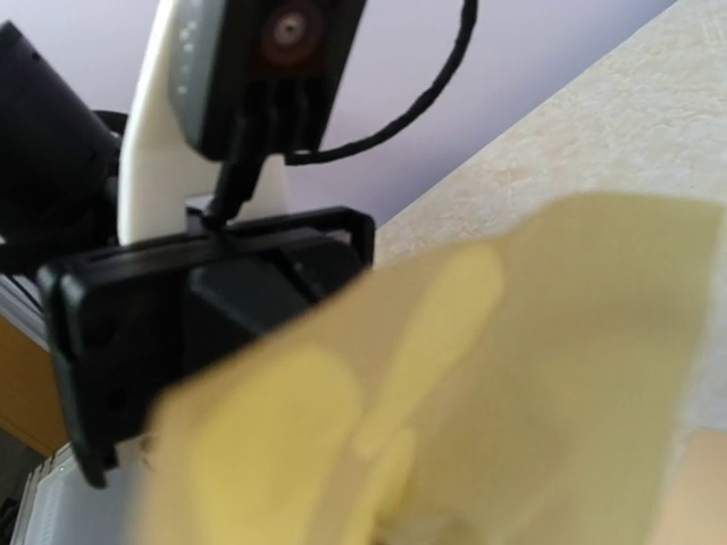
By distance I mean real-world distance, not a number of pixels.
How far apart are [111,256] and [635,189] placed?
0.494m

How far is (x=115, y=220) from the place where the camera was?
19.7 centimetres

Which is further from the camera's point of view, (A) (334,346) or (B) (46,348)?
(B) (46,348)

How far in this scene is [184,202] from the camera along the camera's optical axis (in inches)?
5.95

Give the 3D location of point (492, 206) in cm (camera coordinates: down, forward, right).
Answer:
(-7.4, 62.8, 14.8)

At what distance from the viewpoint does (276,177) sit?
165mm

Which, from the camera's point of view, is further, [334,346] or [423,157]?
[423,157]

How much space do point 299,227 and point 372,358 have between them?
52 millimetres

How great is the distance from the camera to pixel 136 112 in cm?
13.0

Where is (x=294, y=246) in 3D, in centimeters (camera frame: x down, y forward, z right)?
(-0.6, 14.2, -1.6)

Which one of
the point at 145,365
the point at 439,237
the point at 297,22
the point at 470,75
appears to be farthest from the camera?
the point at 470,75

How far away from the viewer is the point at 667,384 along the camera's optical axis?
35.4 cm

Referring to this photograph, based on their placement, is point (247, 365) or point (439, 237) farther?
point (439, 237)

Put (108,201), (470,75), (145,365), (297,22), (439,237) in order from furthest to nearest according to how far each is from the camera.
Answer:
1. (470,75)
2. (439,237)
3. (108,201)
4. (145,365)
5. (297,22)

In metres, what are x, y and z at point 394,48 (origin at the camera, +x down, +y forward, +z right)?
(-0.276, 0.684, 0.045)

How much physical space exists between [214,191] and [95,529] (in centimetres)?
67.4

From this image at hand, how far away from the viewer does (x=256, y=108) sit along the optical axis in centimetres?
12.1

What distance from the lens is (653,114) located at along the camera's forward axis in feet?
1.840

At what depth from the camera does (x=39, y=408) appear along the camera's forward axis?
1489mm

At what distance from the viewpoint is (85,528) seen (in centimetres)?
67.2

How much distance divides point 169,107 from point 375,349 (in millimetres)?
75

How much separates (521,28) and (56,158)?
0.673 metres

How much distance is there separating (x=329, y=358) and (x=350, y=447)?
0.78 inches
